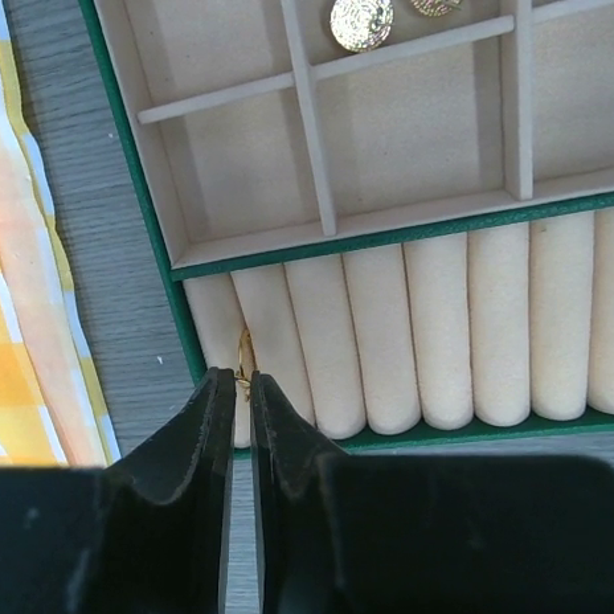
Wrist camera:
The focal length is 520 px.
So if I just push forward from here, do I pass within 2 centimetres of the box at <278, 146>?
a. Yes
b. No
b
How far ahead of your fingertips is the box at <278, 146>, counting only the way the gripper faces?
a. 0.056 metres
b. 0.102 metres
a
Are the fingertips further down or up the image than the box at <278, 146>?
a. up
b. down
b
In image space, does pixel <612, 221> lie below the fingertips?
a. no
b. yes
a
